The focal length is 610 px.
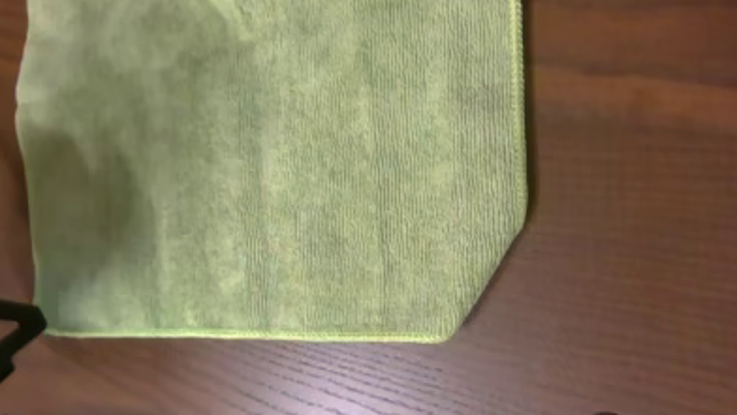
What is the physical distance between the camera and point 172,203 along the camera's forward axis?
33.8cm

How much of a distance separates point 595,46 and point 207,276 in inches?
8.49

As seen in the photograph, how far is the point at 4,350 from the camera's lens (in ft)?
1.00

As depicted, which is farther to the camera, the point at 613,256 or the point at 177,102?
the point at 177,102

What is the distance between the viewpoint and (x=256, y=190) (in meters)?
0.32

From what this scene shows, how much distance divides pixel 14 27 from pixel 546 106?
1.133 ft

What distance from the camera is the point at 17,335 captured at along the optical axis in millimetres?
314

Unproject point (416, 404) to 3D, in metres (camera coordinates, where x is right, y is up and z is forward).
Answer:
(0.022, -0.092, 0.283)

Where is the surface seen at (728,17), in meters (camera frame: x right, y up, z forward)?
(0.131, 0.069, 0.245)

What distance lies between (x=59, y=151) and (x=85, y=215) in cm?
4.8

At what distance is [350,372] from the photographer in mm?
295

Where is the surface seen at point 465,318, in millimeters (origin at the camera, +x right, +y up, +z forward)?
(42, -49, 276)

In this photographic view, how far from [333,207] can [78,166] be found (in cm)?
18.0

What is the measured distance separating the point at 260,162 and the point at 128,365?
0.494ft

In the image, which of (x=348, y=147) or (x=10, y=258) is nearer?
(x=348, y=147)

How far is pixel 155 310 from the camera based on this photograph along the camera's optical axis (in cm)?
33.9

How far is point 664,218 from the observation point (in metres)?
0.25

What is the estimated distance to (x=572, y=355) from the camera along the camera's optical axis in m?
0.26

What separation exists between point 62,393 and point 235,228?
0.570 feet

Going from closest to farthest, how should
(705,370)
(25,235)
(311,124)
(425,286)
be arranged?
1. (705,370)
2. (425,286)
3. (311,124)
4. (25,235)

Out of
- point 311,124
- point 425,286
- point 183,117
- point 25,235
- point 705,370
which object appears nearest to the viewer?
point 705,370

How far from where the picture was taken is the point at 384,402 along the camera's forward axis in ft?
0.95

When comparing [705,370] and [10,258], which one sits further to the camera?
[10,258]
